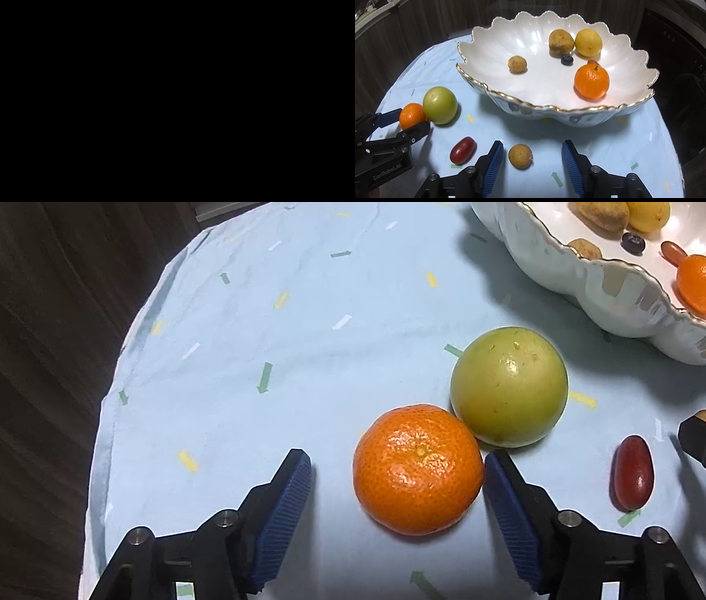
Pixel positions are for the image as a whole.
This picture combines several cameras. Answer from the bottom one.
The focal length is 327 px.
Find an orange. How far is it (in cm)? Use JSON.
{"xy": [418, 469], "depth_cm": 9.4}
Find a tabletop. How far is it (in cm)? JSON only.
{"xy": [295, 328], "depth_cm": 17.6}
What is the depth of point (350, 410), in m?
0.143
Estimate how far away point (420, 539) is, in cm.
10.9
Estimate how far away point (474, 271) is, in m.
0.202
